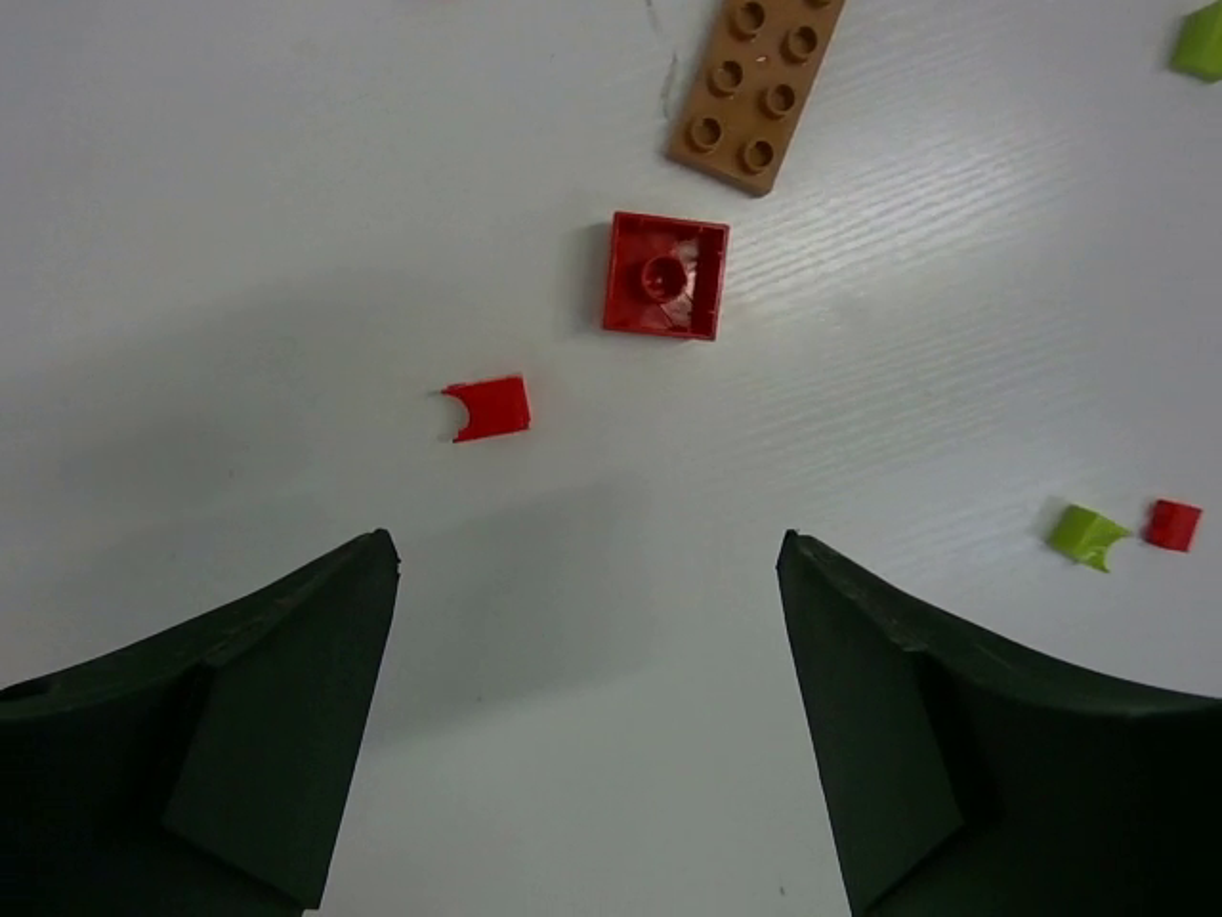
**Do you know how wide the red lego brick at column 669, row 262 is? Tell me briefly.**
Best guess: 0.032 m.

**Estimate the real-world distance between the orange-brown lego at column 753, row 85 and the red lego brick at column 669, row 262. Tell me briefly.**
Just about 0.057 m.

